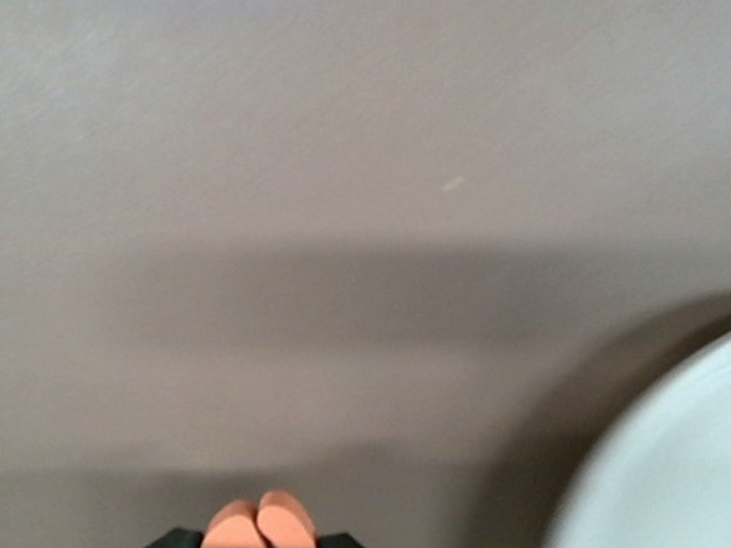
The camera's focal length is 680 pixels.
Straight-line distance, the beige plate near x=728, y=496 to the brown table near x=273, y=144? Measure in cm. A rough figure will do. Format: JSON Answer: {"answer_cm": 18}
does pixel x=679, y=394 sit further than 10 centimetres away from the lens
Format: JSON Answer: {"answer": true}
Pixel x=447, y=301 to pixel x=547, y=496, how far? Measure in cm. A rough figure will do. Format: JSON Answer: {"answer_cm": 7}
